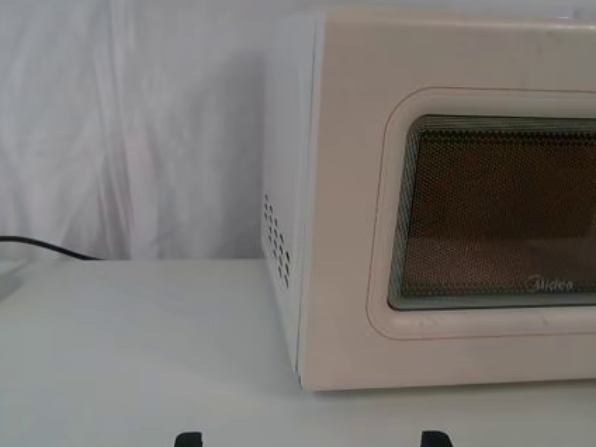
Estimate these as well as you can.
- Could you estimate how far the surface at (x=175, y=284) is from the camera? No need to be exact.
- The depth of the surface at (x=175, y=284) is 563 mm.
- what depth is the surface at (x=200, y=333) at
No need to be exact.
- In this image, the depth of the surface at (x=200, y=333) is roughly 469 mm.
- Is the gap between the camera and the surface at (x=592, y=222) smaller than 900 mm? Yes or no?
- yes
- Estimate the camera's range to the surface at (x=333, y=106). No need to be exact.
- In camera coordinates, the surface at (x=333, y=106) has a depth of 315 mm.
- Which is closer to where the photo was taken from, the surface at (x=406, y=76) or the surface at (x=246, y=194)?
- For the surface at (x=406, y=76) versus the surface at (x=246, y=194), closer to the camera is the surface at (x=406, y=76).
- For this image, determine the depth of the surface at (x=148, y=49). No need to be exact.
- The camera sees the surface at (x=148, y=49) at a depth of 623 mm.
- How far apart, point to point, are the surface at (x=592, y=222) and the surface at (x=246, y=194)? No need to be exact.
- Between the surface at (x=592, y=222) and the surface at (x=246, y=194), the distance is 407 mm.
